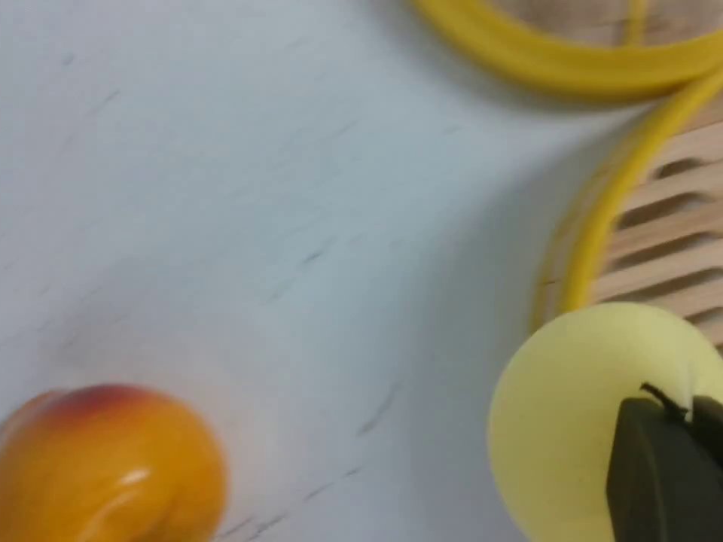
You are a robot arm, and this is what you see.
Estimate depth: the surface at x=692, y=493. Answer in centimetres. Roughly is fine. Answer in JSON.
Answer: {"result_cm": 9}
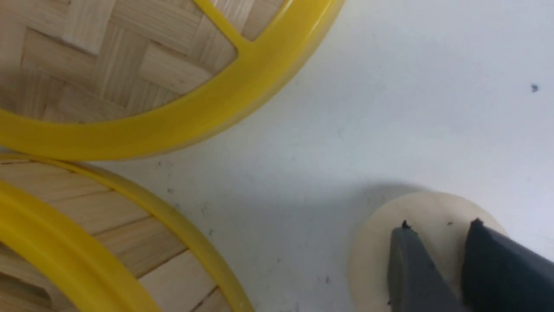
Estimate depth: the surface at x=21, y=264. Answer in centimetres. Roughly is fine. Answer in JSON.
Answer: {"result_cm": 14}
